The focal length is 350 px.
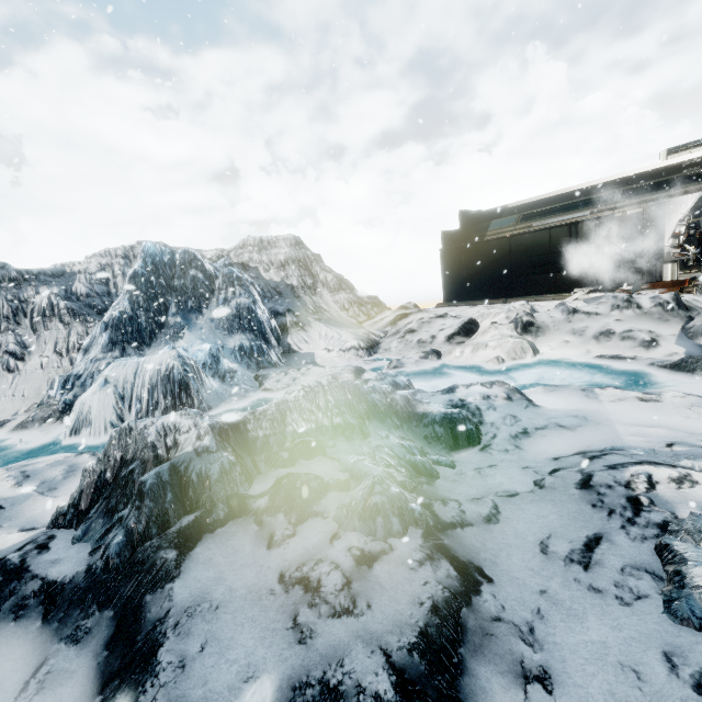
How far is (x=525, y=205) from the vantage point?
55.5 ft

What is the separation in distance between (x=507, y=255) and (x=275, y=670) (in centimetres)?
1642

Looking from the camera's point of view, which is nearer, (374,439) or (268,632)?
(268,632)

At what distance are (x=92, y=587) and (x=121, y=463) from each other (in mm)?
1343

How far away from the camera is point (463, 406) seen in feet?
19.0

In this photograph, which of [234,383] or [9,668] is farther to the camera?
[234,383]

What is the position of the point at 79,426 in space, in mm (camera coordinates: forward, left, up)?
(7445, 5758, -1594)

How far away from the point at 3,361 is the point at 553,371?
53.8 feet

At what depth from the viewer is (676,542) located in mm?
2477

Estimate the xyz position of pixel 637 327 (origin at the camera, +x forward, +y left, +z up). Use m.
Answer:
(8.73, -7.13, 0.59)

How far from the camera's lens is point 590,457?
3.86 m

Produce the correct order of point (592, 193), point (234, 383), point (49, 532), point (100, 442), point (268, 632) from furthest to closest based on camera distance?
point (592, 193), point (234, 383), point (100, 442), point (49, 532), point (268, 632)

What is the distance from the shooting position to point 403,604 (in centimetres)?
222

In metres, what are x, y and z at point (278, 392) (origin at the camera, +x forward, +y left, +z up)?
(8.88, 1.85, -1.04)

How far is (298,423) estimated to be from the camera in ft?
13.6

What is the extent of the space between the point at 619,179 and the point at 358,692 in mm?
18681

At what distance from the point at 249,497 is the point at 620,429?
478cm

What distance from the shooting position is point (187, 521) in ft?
10.1

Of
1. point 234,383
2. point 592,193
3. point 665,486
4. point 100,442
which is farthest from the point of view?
point 592,193

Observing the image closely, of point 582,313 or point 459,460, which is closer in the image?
point 459,460

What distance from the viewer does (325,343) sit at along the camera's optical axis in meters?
13.0

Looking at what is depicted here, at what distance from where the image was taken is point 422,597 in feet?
7.47

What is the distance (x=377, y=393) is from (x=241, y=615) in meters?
3.24
